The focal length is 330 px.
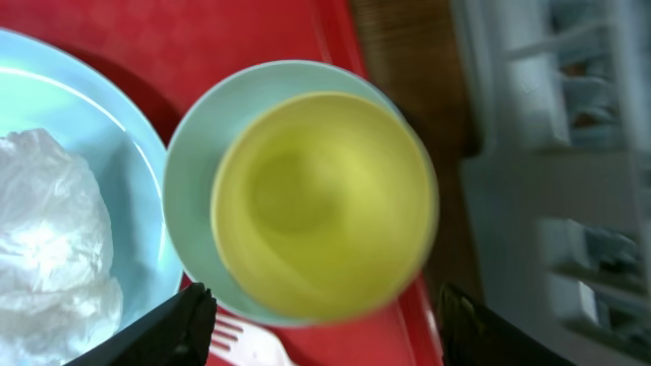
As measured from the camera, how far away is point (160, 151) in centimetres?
16.1

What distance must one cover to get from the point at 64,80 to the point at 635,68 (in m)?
0.247

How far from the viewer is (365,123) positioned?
12.4 cm

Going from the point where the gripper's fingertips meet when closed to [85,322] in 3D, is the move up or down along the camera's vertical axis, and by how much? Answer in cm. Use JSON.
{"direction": "down", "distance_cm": 3.1}

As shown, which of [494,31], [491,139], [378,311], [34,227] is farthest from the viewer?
[378,311]

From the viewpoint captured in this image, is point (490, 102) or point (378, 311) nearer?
point (490, 102)

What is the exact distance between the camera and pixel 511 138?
0.592 ft

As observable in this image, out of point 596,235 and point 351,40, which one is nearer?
point 596,235

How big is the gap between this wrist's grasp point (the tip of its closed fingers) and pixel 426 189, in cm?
5.4

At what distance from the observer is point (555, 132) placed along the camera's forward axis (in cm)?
16.1

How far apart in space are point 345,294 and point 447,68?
172 millimetres

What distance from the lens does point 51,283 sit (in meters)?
0.142

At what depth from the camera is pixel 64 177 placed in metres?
0.139

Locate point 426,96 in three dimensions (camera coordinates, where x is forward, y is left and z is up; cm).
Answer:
(21.8, -6.6, 5.8)

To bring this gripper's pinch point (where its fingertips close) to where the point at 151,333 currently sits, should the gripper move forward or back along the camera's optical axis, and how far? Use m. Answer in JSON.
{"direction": "back", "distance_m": 0.030}

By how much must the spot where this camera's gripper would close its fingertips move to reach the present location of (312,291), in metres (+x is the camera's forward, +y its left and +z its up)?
(0.025, 0.004, -0.005)

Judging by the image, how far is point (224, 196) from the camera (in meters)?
0.109

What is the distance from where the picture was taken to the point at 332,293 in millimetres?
120

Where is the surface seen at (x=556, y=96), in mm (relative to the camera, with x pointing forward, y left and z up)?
(160, -113, 43)

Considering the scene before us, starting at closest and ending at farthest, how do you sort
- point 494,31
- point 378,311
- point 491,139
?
1. point 494,31
2. point 491,139
3. point 378,311

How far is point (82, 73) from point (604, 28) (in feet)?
0.735

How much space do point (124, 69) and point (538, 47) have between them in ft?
0.691

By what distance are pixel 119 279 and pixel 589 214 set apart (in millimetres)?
234

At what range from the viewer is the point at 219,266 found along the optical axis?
148mm

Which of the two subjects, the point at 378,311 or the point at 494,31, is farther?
the point at 378,311

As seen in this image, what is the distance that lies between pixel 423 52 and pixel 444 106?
0.124 feet

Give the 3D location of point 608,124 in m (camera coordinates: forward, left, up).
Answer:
(0.135, -0.117, 0.025)
